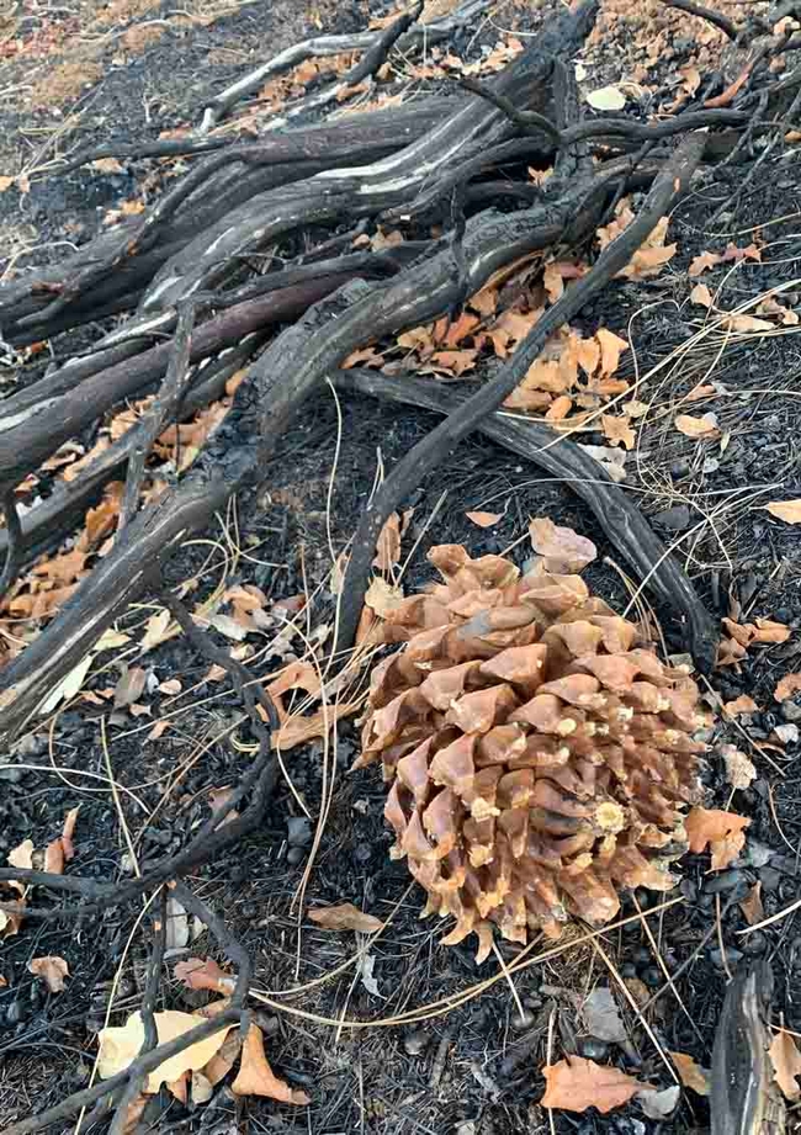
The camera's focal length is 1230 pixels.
what is distance of the dry leaf located at <166, 1030> to the camera
Roughly is fine. Reply in plain English.
The distance between the camera and the dry leaf located at <166, 1030> comes out to 28 in.
depth from camera for the orange dried leaf located at <587, 1086>
Roughly is fine. Reply in plain English.
The camera is separated from the orange dried leaf located at <587, 1086> by 25 in.
Camera-wise, the small stick located at <160, 412> or the large open pine cone located at <528, 748>, which is closer? Reply in plain English.
Between the small stick located at <160, 412> and the large open pine cone located at <528, 748>, the lens is nearest to the large open pine cone.
how far away is the thick charred branch located at <507, 386> from the camera in this shot
Roughly is fine. Reply in plain English.
The distance from the camera to the thick charred branch located at <507, 386> is 33 in.
Camera-to-pixel <387, 911> range? Roughly is fine. Reply in plain English.
From the viewpoint of this photo, pixel <387, 911> is 29 in away.
